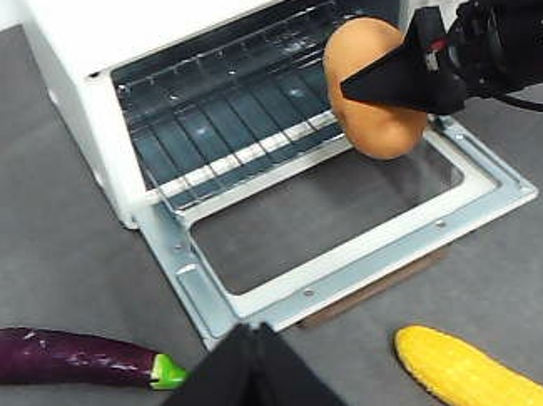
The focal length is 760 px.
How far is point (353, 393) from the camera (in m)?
0.556
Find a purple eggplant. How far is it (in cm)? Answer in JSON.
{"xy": [7, 353], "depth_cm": 56.4}
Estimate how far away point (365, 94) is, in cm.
55.1
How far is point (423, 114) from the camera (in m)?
0.575
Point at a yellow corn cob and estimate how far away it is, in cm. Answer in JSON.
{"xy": [508, 403], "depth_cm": 50.1}
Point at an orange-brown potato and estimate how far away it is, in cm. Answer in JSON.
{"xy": [381, 131], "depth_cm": 57.1}
